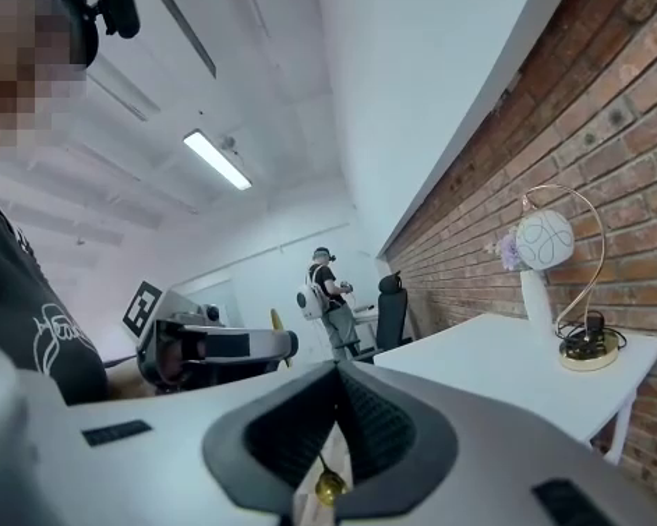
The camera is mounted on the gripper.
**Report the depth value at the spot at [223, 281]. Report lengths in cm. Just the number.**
365

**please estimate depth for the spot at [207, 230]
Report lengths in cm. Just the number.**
371

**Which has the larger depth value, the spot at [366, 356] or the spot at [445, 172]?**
spot at [366, 356]

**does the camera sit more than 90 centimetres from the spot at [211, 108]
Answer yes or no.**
Yes.

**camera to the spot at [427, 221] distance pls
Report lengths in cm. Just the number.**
130

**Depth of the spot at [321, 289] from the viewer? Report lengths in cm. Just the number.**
240

